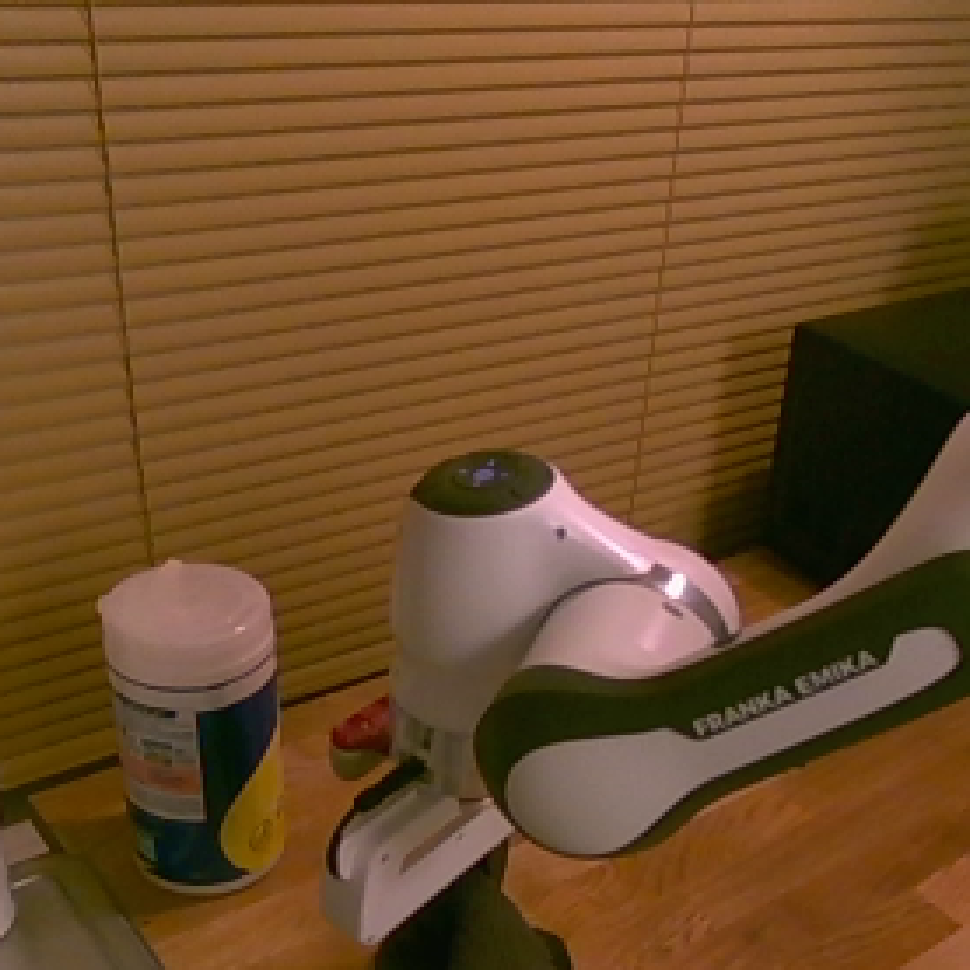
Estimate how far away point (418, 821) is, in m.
0.75
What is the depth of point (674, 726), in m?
0.59
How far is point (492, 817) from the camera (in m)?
0.82
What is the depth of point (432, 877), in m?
0.79
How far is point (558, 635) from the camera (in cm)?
65.7
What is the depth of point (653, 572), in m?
0.68
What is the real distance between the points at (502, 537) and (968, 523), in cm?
21.9
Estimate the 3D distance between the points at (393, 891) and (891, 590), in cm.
34.4
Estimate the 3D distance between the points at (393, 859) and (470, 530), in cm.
19.4
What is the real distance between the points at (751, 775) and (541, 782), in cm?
9.2
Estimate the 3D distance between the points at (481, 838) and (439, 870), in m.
0.04
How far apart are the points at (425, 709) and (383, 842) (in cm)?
7.4
